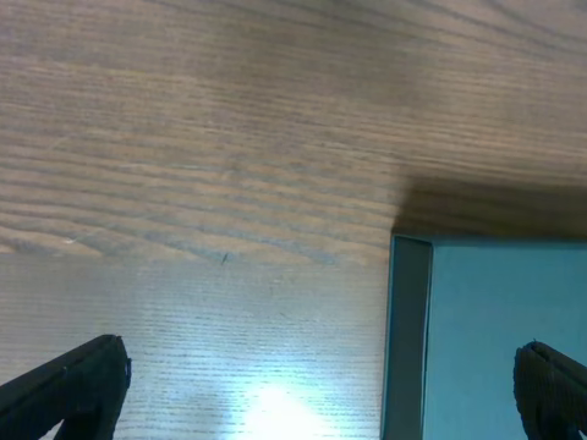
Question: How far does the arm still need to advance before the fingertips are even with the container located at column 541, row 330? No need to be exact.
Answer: ~0.13 m.

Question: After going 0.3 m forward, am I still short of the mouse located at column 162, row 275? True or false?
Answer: The camera can't see the mouse from here.

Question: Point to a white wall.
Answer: I don't see a white wall.

